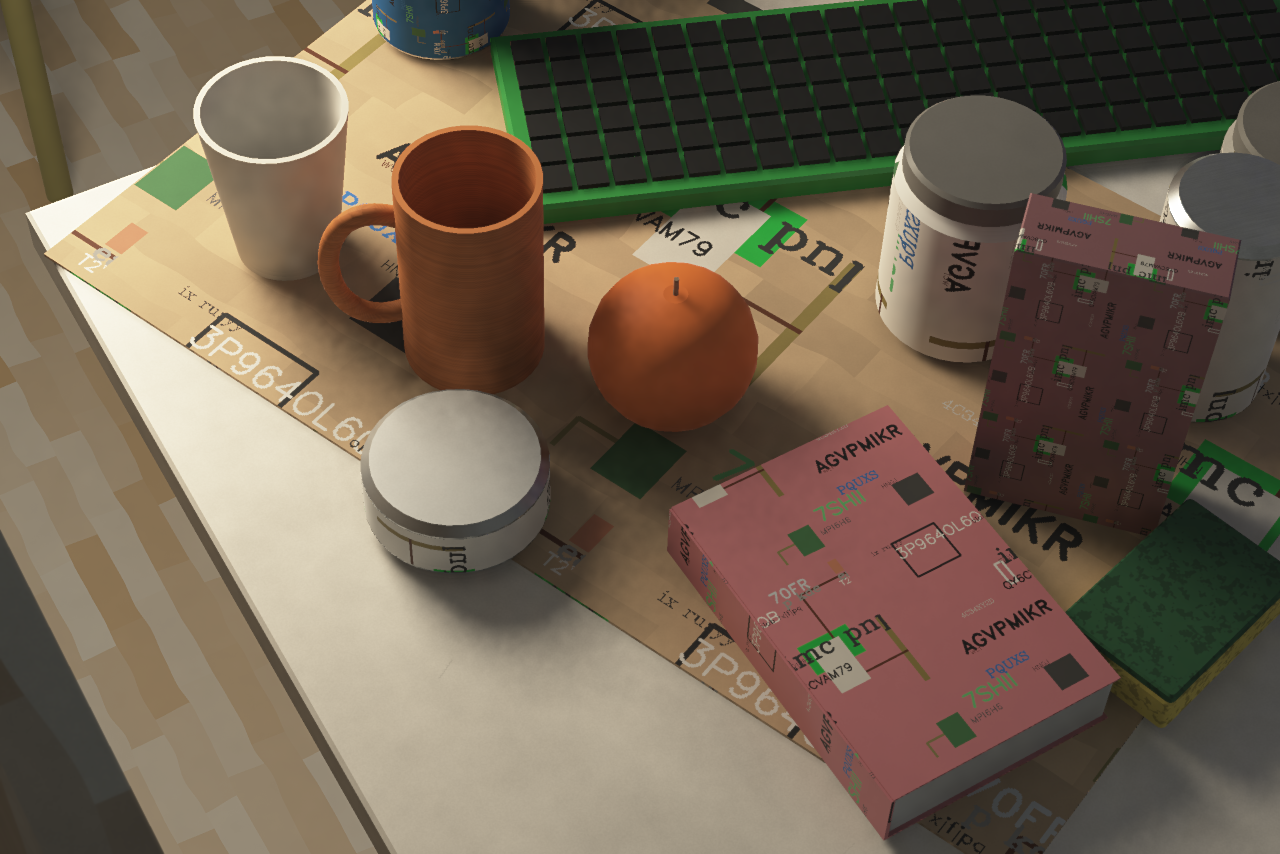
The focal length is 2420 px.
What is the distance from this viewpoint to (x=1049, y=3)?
51.61 inches

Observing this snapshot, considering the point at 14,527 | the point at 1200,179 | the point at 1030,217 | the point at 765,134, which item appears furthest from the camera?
the point at 14,527

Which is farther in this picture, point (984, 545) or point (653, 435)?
point (653, 435)

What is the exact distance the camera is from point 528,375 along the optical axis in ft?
3.801

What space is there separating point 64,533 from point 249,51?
0.669 meters

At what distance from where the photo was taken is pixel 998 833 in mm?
1009

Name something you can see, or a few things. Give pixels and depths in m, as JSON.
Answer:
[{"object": "mug", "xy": [457, 273], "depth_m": 1.083}, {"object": "cup", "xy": [280, 190], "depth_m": 1.133}]

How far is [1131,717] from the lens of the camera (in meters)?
1.047

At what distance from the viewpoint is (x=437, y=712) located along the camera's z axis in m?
1.042

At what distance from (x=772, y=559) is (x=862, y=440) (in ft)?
0.262

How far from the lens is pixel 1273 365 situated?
1175 mm

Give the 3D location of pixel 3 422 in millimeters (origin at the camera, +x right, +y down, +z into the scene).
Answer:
(-614, -4, 2332)

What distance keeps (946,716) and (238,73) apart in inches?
17.97

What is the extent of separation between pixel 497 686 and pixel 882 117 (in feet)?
1.271

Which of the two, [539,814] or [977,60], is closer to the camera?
[539,814]

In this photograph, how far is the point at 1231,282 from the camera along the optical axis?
3.233ft

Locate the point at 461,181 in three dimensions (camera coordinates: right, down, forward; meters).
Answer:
(-0.083, -0.115, 1.128)

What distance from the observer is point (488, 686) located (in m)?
1.051
